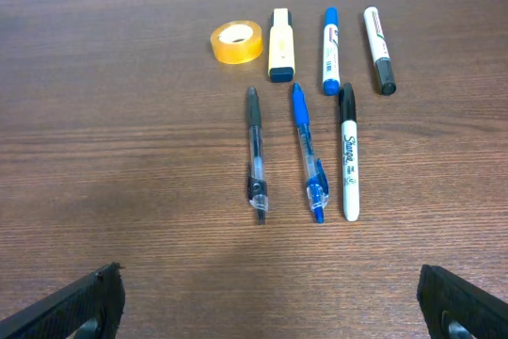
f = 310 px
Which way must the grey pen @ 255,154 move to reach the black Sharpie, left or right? right
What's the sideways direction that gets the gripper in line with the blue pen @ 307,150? right
